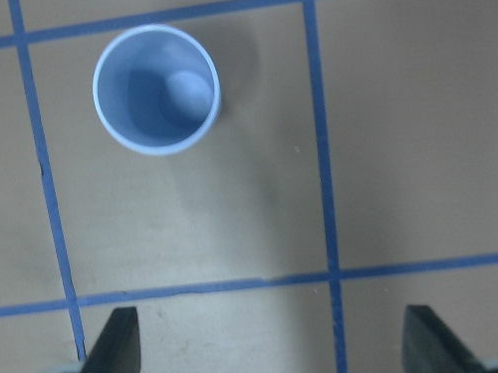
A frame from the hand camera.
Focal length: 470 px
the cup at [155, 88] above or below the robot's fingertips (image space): above
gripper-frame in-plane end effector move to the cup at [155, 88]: 0.086 metres left, 0.088 metres up
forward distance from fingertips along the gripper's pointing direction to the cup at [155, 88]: 0.253 metres
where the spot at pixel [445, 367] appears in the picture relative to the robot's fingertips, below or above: below
